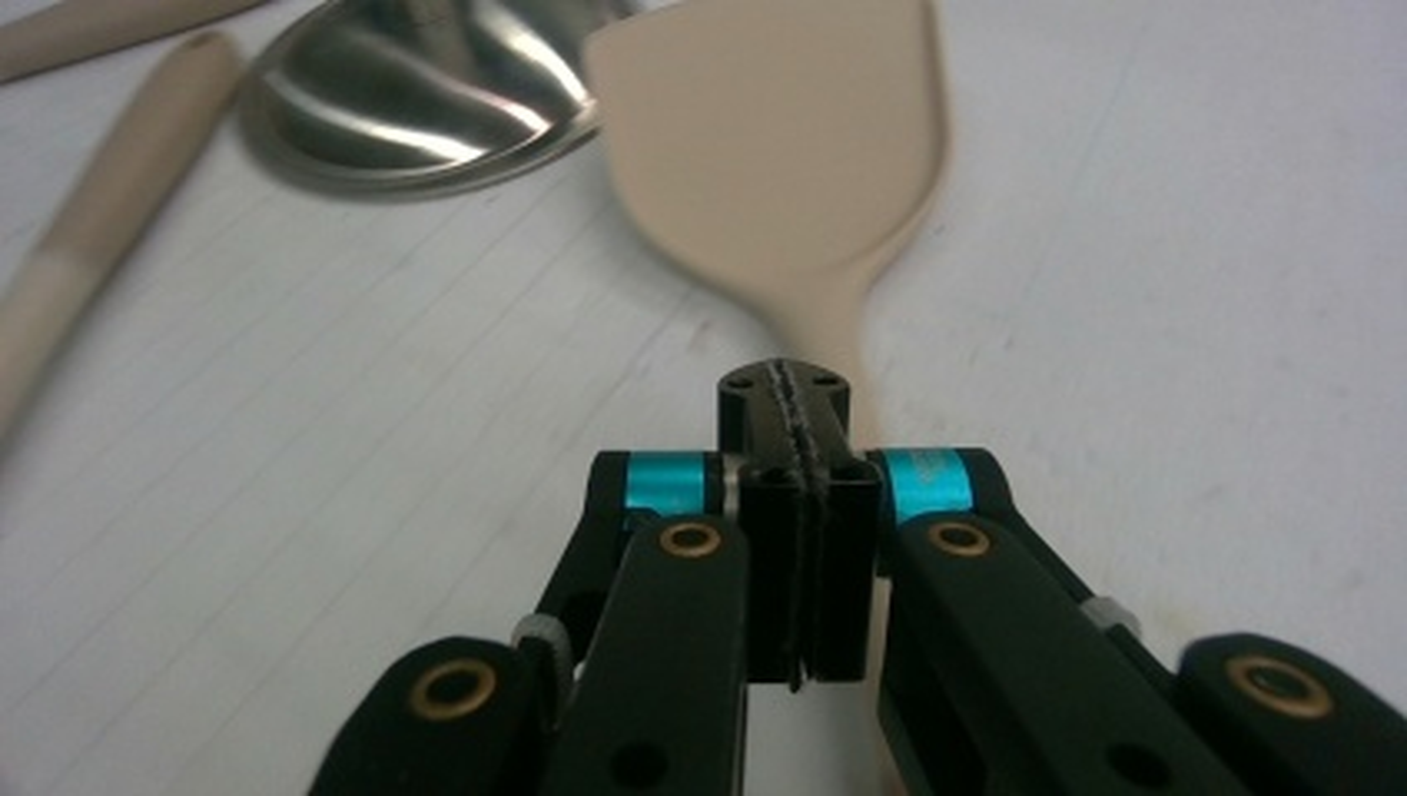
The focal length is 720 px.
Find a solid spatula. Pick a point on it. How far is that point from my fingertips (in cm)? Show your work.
Where the fingertips would meet: pixel (761, 438), depth ~ 11.2 cm
Solid spatula: pixel (781, 150), depth ~ 19.2 cm
Forward = object depth - fingertip depth = 19.2 - 11.2 = 8.0 cm
Right of the fingertips ~ 1.2 cm
Down from the fingertips ~ -7.2 cm
Distance = sqrt(forward**2 + right**2 + down**2) = sqrt(8.0**2 + 1.2**2 + (-7.2)**2) = 10.8 cm
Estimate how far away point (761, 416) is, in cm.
8.4
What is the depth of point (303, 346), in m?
0.187
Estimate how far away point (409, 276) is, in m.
0.199
